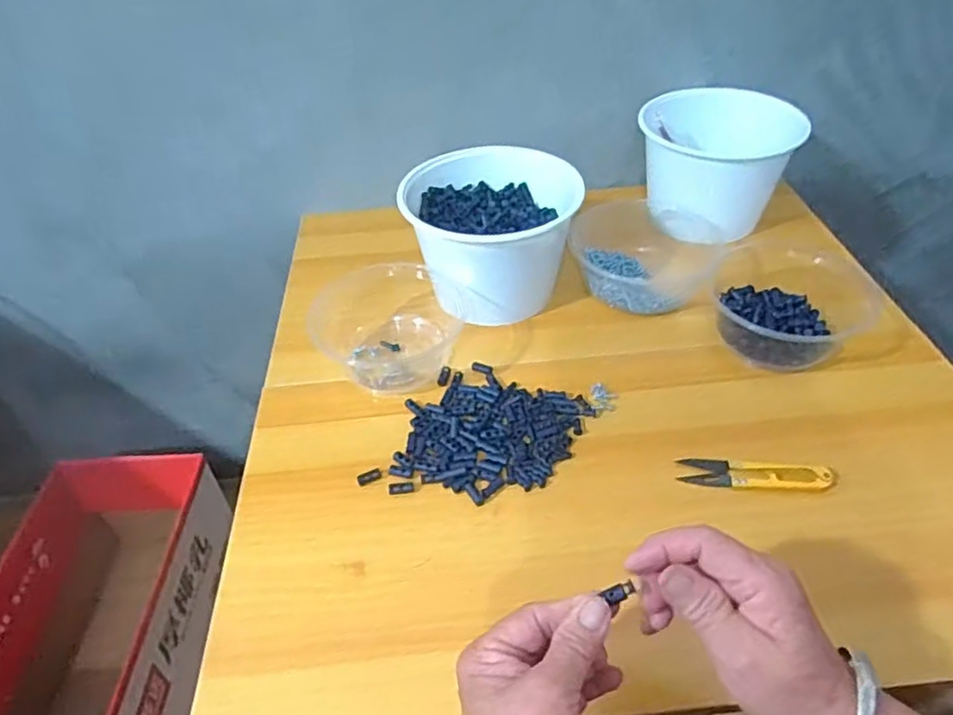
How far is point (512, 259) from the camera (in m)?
0.57
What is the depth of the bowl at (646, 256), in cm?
64.6
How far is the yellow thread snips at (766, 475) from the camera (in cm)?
46.8
